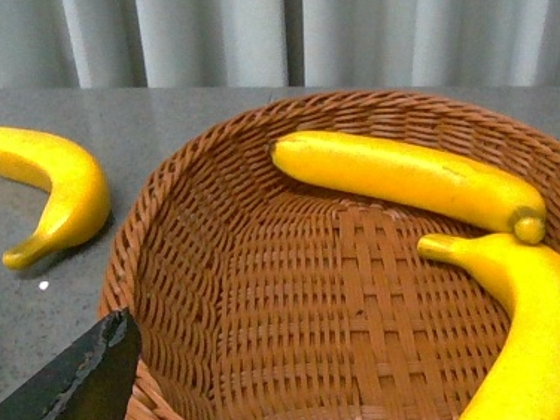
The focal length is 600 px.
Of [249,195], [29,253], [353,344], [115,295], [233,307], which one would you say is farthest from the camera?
[249,195]

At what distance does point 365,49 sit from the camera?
0.651 metres

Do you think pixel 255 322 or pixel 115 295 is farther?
pixel 255 322

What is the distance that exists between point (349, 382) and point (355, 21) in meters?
0.456

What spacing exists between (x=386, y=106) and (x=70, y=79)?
42.9 cm

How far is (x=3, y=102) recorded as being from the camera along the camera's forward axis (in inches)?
24.81

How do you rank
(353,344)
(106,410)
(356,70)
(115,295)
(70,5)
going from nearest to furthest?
(106,410)
(115,295)
(353,344)
(70,5)
(356,70)

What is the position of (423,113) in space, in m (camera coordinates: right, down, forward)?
(0.102, -0.068, 0.415)

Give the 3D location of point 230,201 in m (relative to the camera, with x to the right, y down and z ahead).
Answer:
(-0.032, -0.006, 0.386)

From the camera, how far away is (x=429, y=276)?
0.339 metres

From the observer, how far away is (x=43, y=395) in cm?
7.8

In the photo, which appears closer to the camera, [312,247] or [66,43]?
[312,247]

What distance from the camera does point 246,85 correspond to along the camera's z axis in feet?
2.183

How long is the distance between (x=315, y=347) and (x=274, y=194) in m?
0.143

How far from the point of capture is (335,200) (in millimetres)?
409

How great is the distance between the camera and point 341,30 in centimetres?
62.3

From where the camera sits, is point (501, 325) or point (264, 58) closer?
point (501, 325)

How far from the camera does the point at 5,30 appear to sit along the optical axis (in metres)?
0.646

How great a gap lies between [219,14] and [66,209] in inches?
13.31

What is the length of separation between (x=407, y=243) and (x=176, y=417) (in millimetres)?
210

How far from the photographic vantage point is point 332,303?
323 millimetres

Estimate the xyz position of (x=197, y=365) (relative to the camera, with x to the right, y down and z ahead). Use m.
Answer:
(-0.038, 0.071, 0.277)

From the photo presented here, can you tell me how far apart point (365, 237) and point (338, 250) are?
0.021m
